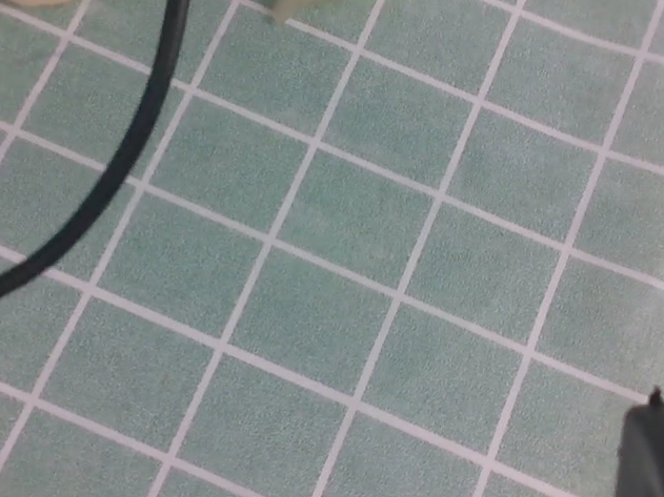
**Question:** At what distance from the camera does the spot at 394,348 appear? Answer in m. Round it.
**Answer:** 0.32

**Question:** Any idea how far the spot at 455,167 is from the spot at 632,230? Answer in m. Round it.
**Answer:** 0.07

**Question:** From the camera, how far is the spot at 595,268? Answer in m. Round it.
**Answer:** 0.33

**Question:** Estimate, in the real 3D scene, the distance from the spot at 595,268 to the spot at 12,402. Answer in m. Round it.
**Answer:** 0.20

